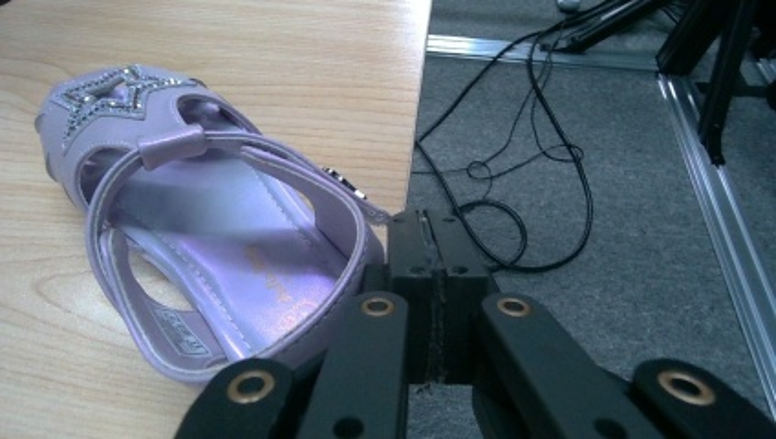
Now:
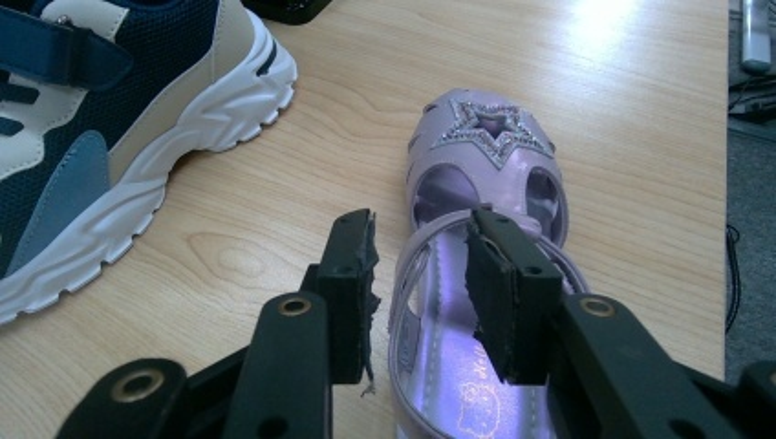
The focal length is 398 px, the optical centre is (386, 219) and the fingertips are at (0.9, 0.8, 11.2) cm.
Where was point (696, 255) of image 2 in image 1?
[387, 143]
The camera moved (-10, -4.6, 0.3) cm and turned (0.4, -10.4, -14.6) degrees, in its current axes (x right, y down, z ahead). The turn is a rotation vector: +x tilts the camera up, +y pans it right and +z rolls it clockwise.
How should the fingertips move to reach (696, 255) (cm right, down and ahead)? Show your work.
Same point in image 1: (387, 143)
Lens distortion: small
Without the rotation = (387, 143) rotated by (-0.4, 10.4, 14.6) degrees = (479, 156)
Parallax in x = 479 - 696 = -217 px
Pixels from centre = 479 - 386 = 93 px
Depth = (focal length · move right - pixels from centre · move ahead) / parallax = (398 · (-10) - 93 · 0.3) / (-217) = (-3980 - 27.9) / (-217) = -4007.9 / (-217) = 18.5 cm
Right of the camera ≈ 14.6 cm
Down from the camera ≈ 1.7 cm
From the fingertips = (right, down, depth) - fingertips = (14.6, 1.7, 18.5) - (0.9, 0.8, 11.2) = (13.7, 0.9, 7.3) cm
Between the fingers? no
